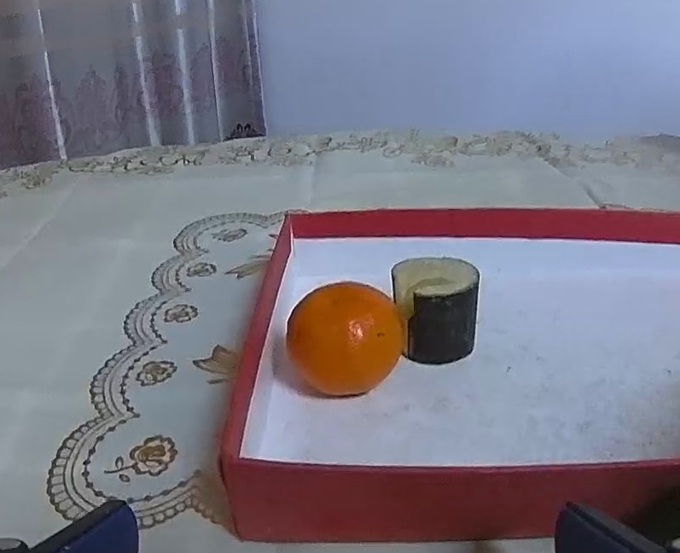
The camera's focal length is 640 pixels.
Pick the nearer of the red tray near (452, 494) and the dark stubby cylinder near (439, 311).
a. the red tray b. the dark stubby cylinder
a
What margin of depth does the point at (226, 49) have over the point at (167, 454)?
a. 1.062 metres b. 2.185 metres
a
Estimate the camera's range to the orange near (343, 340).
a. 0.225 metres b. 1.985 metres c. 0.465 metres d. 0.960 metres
a
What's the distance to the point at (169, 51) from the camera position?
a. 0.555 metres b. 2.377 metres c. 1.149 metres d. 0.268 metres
c
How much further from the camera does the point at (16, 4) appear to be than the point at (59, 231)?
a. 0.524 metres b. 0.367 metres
b
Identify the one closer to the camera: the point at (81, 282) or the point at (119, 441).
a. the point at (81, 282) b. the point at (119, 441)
b
